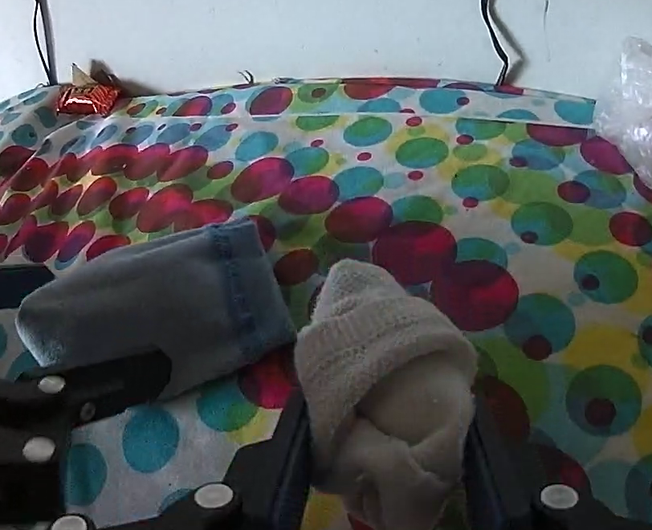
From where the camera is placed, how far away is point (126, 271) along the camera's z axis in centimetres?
16.5

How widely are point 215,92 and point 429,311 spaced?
0.817 ft

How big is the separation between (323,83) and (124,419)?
0.21 metres

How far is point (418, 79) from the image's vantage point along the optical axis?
26.3 cm

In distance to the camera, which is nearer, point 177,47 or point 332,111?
point 332,111

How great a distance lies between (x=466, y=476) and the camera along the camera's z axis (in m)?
0.09

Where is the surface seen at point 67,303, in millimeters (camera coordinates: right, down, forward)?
(-91, 13, 156)

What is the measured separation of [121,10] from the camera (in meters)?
0.30

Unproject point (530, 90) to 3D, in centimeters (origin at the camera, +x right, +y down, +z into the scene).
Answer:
(10.7, -9.5, 23.6)

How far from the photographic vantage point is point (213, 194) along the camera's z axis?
24.0 centimetres

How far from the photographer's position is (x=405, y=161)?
0.22 m

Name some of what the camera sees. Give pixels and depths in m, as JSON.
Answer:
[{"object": "red wrapper", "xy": [87, 98], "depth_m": 0.349}, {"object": "folded blue sock", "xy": [169, 302], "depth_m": 0.164}, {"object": "rolled white sock", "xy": [389, 400], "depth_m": 0.103}]

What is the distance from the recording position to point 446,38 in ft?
0.78

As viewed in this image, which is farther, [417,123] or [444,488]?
[417,123]

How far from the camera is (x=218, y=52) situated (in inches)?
11.98

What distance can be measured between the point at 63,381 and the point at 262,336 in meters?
0.07

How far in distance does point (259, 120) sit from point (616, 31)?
0.20 m

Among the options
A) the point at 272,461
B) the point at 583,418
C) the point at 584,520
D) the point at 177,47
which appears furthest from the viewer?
the point at 177,47
